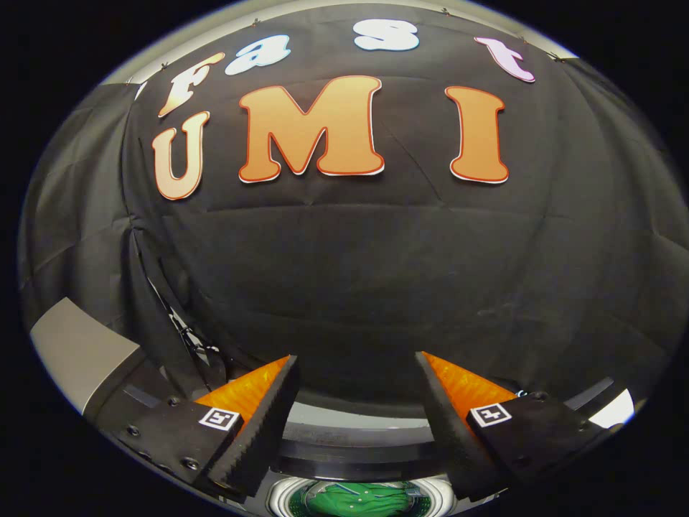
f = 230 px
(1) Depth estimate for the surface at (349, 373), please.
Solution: Measured from the camera, the surface at (349, 373) is 78.8 cm away.
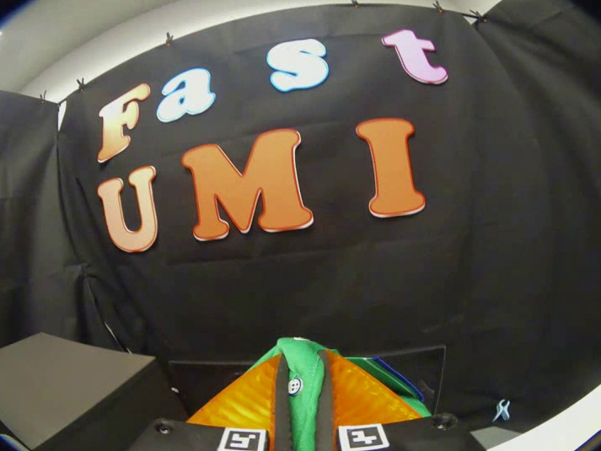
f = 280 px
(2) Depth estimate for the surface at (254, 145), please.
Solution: Measured from the camera, the surface at (254, 145) is 79.2 cm away.
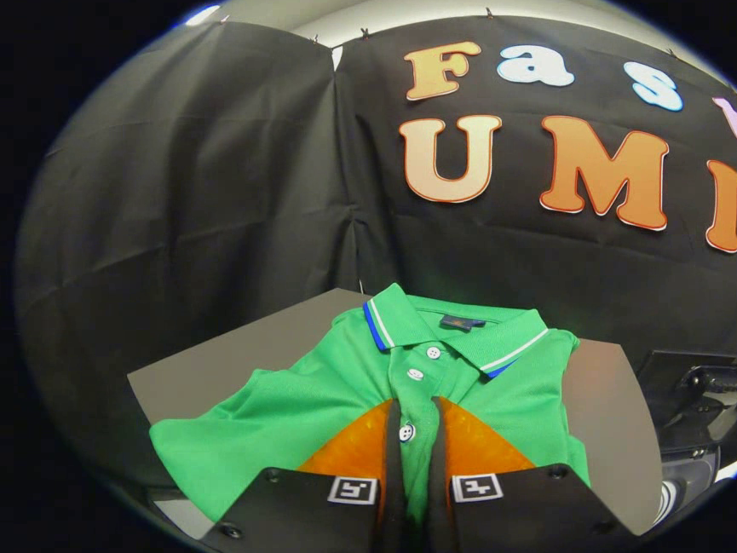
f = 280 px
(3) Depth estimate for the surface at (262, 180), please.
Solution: Measured from the camera, the surface at (262, 180) is 79.7 cm away.
